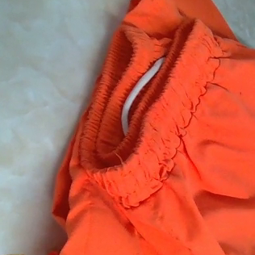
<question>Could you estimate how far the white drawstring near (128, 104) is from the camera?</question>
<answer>24.6 centimetres.</answer>
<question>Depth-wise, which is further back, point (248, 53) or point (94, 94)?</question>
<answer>Point (248, 53).</answer>
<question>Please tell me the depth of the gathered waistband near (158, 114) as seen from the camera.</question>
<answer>24.7 centimetres.</answer>
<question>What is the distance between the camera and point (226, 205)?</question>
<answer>28.7 centimetres.</answer>
